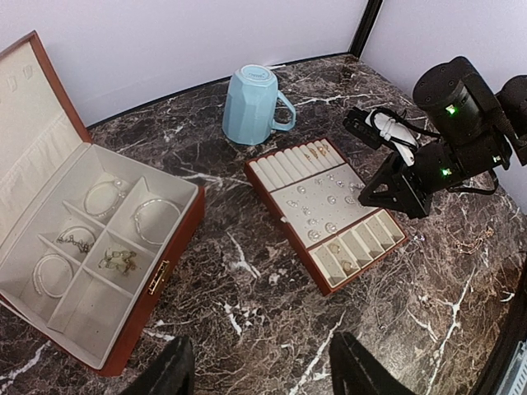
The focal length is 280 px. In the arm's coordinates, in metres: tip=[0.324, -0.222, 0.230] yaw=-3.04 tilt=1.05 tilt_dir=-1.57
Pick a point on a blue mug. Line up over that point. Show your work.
Blue mug: at (253, 94)
Going straight down, the gripper lands at: (228, 365)
Gap right in the picture ≈ 0.011 m
Gap up in the picture ≈ 0.328 m
Picture right, in the arm's axes = (cos(yaw), sin(yaw)) = (cos(-3.04), sin(-3.04)) = (-0.995, -0.101)
Picture up, in the arm's axes = (-sin(yaw), cos(yaw)) = (0.101, -0.995)
Move = gap right · picture right + gap up · picture up = 0.011 · (-0.995, -0.101) + 0.328 · (0.101, -0.995) = (0.022, -0.327) m
New position = tip + move = (0.324, -0.222) + (0.022, -0.327) = (0.346, -0.549) m
Distance to move = √(0.022² + (-0.327)²) = 0.328 m
Lined up before moving (within 0.02 m)? 0.328 ≥ 0.02, so no
